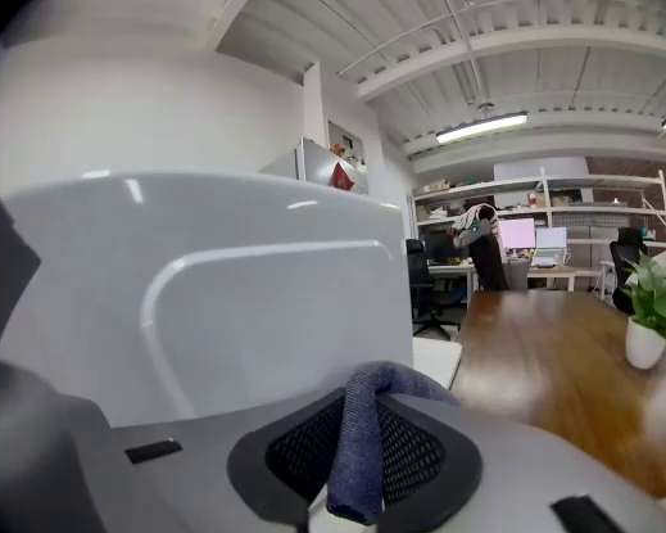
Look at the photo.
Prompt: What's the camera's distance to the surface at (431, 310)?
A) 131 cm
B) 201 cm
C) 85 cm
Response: B

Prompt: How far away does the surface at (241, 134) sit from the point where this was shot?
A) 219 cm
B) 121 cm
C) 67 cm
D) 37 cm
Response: B

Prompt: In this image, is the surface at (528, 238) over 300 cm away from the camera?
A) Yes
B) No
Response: B

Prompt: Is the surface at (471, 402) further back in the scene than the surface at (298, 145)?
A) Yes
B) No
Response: B

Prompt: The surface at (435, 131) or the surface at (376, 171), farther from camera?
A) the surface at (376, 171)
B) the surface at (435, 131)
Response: B

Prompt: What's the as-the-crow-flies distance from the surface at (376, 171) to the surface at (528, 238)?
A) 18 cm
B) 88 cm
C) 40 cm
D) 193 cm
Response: D

